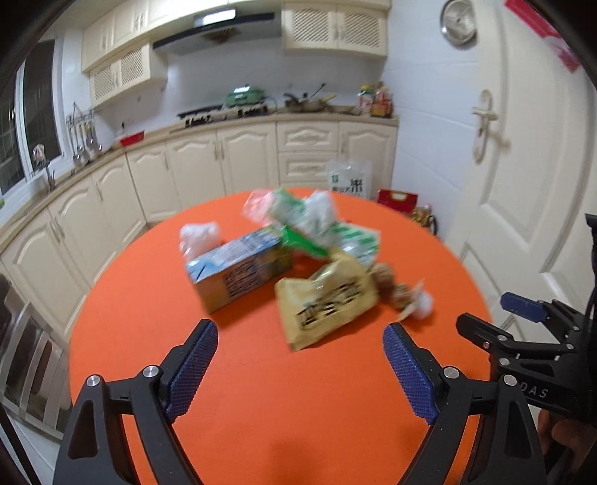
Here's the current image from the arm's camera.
Query: Which one's nearer, pixel (488, 344) or pixel (307, 123)? Reply in plain English.
Result: Pixel (488, 344), it seems.
Query: closest to cam between pixel (242, 327) and the round orange table at (261, 391)? Reply in plain English.
Result: The round orange table at (261, 391), it seems.
Query: How far is pixel (327, 74) from where the picture was taken? Reply in plain English.
Result: Estimated at 160.6 cm.
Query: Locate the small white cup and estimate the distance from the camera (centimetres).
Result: I can't spot any small white cup.
Query: What distance separates pixel (293, 165) from the yellow paper bag at (328, 304)? Reply in plain English.
Result: 155.3 cm
